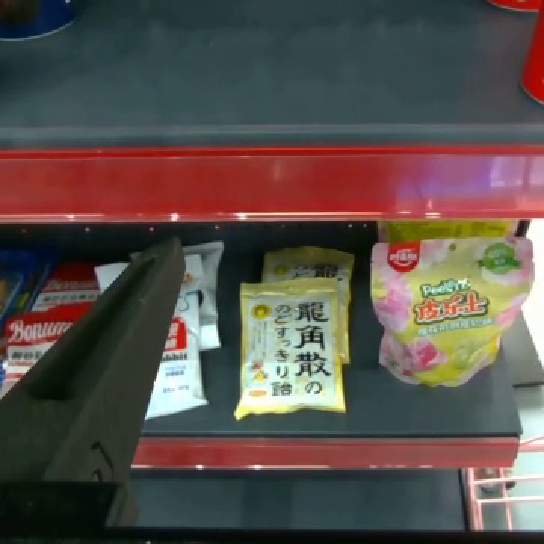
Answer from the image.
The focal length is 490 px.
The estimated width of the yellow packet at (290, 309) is 12.5 centimeters.
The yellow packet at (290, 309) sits 67.1 centimeters from the camera.
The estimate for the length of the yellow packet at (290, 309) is 17.7 centimeters.
